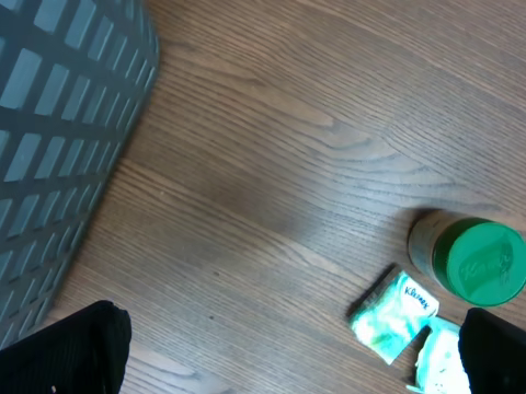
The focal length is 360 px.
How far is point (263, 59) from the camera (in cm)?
33.3
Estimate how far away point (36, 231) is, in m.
0.224
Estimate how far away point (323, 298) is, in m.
0.351
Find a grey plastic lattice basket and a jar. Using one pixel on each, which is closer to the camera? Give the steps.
Grey plastic lattice basket: at (49, 60), depth ≈ 16.2 cm
Jar: at (468, 251), depth ≈ 26.4 cm
Comparison: 16.2 < 26.4
Answer: grey plastic lattice basket
